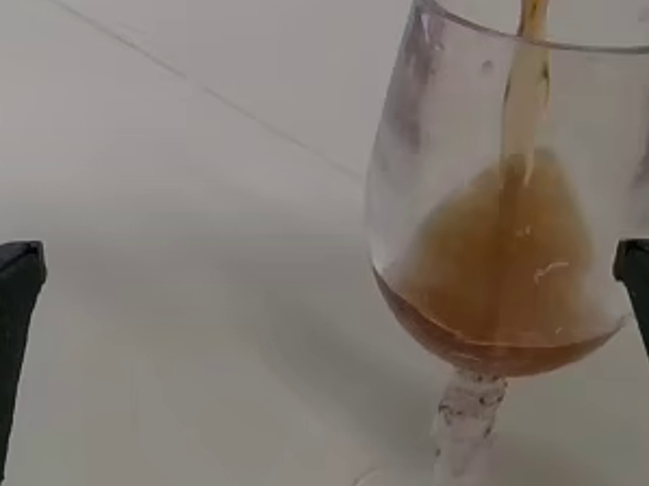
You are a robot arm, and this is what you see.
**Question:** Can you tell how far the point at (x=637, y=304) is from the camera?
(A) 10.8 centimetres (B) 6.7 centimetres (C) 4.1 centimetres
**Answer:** A

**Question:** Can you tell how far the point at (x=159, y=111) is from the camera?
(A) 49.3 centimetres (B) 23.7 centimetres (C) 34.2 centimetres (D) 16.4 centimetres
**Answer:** A

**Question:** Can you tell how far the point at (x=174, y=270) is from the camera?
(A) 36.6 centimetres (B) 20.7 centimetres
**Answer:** A

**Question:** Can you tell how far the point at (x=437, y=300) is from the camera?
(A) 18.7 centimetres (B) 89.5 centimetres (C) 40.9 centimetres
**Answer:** A

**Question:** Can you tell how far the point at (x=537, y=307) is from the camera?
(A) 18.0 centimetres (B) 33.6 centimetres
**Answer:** A

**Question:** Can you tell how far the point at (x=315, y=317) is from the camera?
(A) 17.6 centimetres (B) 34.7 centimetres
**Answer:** B

